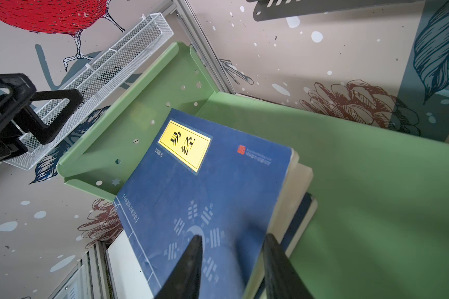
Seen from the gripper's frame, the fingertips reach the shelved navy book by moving 0.9 cm left, 0.3 cm up and 4.3 cm forward.
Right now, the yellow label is 10.6 cm from the gripper tips.
